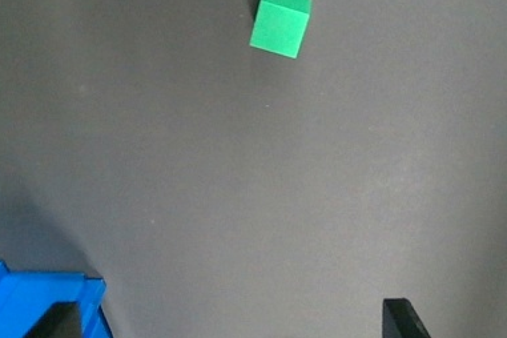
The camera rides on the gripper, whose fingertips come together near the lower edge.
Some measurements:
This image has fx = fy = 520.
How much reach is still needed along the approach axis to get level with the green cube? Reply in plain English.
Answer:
Close to 20.5 cm.
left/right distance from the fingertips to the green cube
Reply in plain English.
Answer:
Estimate: 2.2 cm right.
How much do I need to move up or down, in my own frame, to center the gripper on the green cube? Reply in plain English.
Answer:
I'd say 13.2 cm up.
